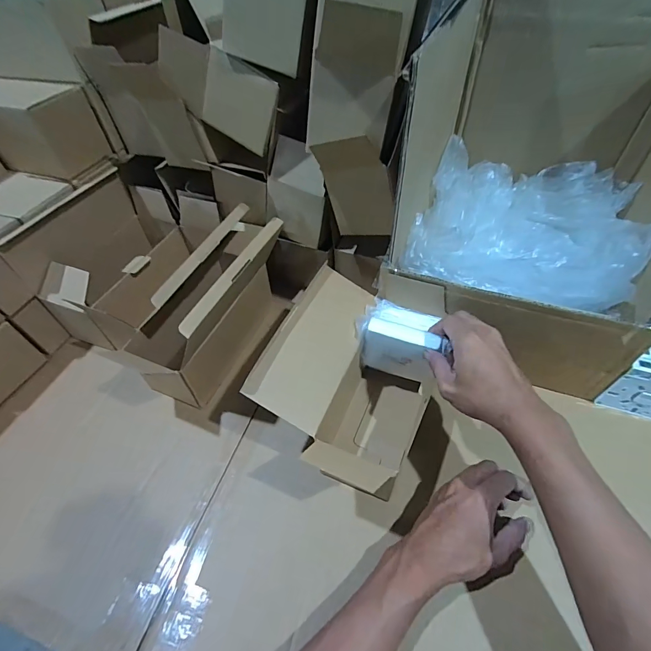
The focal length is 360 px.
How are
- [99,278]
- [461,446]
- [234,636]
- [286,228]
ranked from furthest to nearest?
[99,278] > [286,228] > [461,446] > [234,636]

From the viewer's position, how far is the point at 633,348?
40.0 cm

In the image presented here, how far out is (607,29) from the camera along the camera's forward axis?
437 millimetres

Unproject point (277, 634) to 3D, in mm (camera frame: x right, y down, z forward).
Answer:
(-45, 294, 343)

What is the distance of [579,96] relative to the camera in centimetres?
49.3

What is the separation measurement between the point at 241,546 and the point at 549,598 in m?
0.315

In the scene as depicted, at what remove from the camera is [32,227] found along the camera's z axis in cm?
49.3

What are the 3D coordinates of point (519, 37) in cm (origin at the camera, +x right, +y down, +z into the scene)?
(25.2, -37.3, 46.7)

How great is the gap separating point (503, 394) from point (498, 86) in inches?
17.71

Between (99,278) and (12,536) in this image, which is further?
(99,278)

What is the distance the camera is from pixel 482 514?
1.129ft

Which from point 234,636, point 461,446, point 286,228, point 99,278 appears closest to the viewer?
point 234,636

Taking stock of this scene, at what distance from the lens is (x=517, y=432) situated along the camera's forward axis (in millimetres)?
317

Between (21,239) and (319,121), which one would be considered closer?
(319,121)

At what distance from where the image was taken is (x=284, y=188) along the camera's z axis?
51.5 cm

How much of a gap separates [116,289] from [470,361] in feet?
1.626

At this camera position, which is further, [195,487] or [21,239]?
[21,239]

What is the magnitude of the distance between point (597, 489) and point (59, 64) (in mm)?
792

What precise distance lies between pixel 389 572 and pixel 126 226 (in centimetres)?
65.4

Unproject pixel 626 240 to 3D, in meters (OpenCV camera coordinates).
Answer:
(0.366, -0.103, 0.439)

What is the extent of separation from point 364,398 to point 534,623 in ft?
0.922

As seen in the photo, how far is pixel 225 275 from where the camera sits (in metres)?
0.411

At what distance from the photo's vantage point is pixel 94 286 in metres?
0.617
